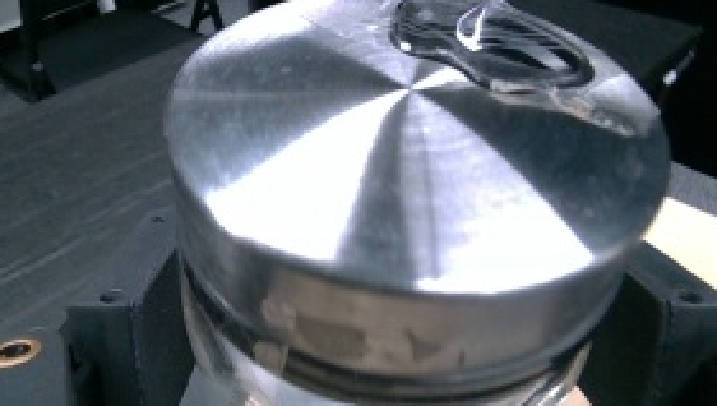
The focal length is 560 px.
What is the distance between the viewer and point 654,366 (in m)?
0.076

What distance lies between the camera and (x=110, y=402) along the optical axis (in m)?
0.072

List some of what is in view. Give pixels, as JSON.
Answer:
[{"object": "brushed metal lid", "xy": [406, 159]}]

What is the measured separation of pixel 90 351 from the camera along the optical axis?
0.228 ft

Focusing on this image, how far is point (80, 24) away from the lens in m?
1.287
